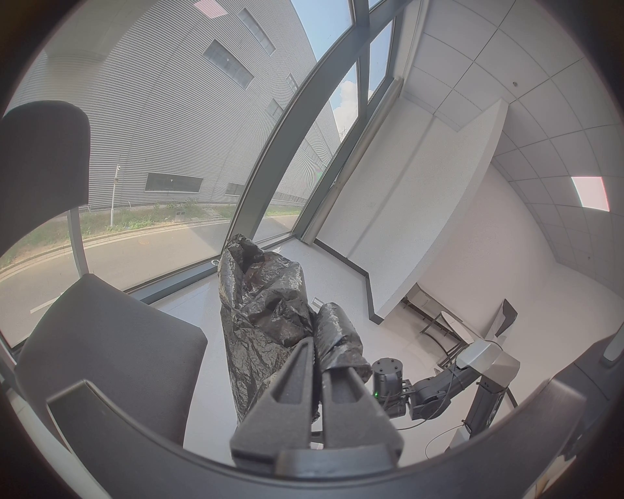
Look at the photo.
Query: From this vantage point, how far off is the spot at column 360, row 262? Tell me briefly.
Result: Roughly 2.57 metres.
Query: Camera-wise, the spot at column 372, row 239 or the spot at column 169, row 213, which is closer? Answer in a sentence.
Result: The spot at column 169, row 213 is in front.
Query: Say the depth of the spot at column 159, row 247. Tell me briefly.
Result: Looks like 0.65 metres.
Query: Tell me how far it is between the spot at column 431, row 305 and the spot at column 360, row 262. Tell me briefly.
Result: approx 1.55 metres
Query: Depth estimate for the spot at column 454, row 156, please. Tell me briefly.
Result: 1.63 metres from the camera.
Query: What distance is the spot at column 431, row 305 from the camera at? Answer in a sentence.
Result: The spot at column 431, row 305 sits about 2.48 metres away.
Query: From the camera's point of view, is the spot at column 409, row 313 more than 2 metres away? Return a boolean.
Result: True
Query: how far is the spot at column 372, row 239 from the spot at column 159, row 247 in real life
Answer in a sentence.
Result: It comes to 2.42 metres.
